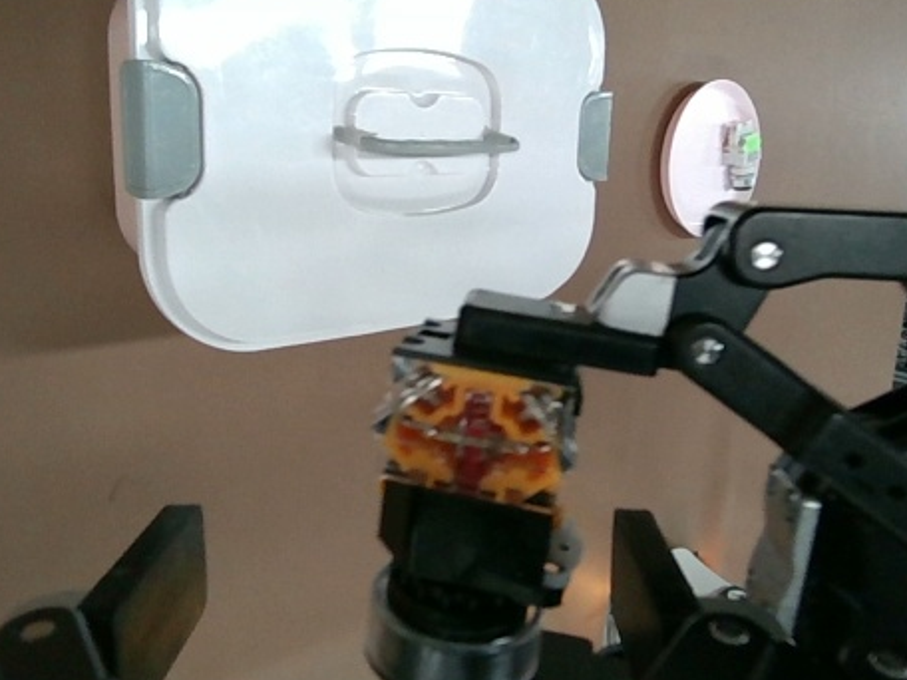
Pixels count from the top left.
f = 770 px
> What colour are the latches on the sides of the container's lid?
Grey.
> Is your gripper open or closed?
It's open.
> How far past the fingertips, in the pointing direction, is the box at column 361, row 168 (mm)? Tell me briefly.
That'd be 290 mm.
> The box at column 361, row 168 is on the left or the right of the end effector? Tell me briefly.
Confirmed: left.
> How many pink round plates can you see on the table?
There is one pink round plate.
